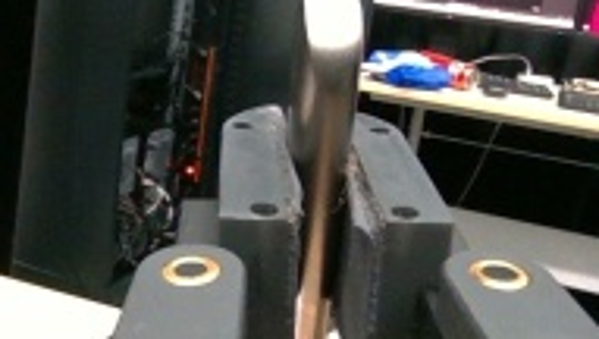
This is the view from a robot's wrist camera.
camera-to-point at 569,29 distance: 1.71 m
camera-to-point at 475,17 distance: 1.75 m
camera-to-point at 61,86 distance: 1.59 m
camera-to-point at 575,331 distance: 0.07 m
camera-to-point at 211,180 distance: 2.16 m
